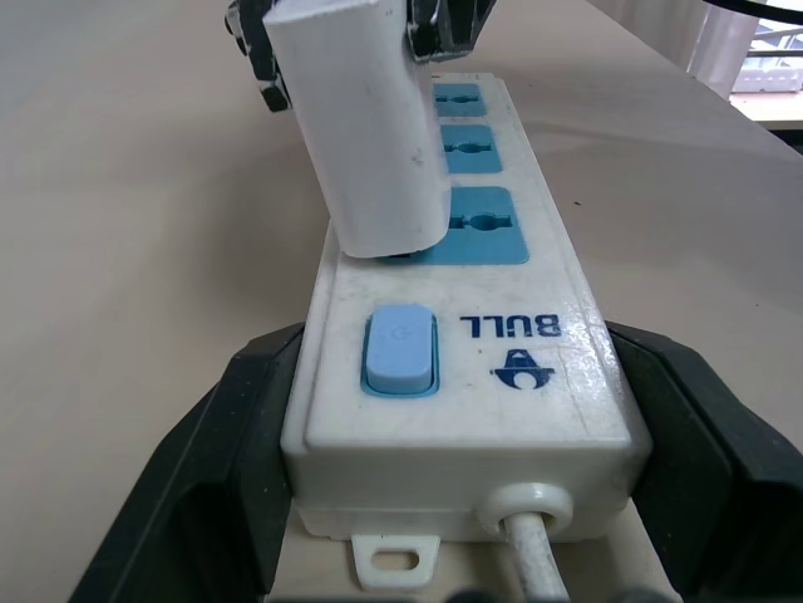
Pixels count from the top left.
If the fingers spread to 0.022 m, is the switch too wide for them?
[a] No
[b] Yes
a
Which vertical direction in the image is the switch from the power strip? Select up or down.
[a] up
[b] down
a
